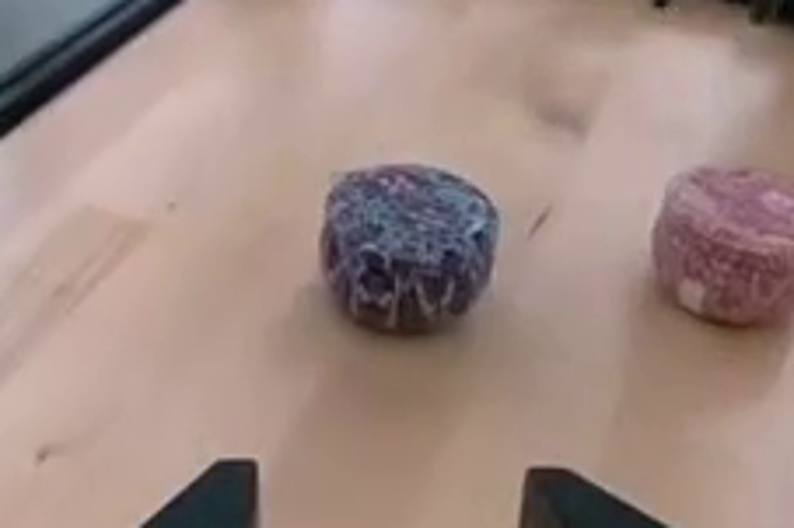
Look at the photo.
* **width of the purple patterned tin at column 410, row 246 in scene:** 2.3 inches.
